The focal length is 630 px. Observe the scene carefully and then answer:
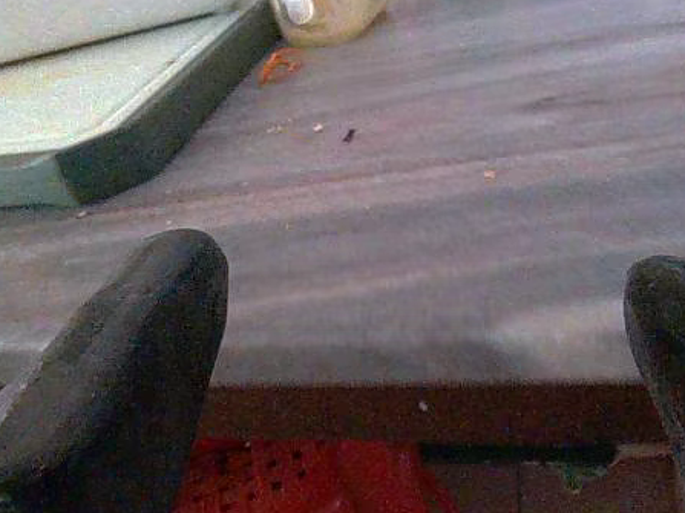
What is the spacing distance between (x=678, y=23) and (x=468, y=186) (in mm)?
153

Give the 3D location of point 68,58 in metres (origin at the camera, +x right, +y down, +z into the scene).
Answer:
(-0.150, -0.109, 0.345)

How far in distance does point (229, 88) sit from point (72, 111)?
0.07 m

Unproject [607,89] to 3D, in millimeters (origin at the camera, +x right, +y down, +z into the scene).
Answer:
(100, -63, 222)

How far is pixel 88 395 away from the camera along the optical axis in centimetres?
6.4

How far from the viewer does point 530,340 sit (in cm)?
13.8

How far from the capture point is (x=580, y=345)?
0.13 meters

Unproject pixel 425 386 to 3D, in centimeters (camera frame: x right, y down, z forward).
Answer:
(1.9, 3.0, 14.2)

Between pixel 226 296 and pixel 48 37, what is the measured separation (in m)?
0.31

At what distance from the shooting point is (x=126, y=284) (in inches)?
3.27

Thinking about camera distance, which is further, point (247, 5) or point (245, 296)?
point (247, 5)

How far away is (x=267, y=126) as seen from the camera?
266 mm

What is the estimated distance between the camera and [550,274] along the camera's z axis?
15.0 cm

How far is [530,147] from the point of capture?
20.1 centimetres

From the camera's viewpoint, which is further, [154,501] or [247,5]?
[247,5]

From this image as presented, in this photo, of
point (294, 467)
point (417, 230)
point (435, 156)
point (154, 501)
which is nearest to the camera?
point (154, 501)

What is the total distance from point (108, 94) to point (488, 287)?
0.651 ft

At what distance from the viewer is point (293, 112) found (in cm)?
27.3

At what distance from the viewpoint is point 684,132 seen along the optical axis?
0.610ft

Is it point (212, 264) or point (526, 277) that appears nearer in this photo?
point (212, 264)

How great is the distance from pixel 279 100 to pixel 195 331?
8.56 inches

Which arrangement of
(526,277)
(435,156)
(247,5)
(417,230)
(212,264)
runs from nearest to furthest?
(212,264), (526,277), (417,230), (435,156), (247,5)

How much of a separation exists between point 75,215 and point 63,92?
0.291 ft
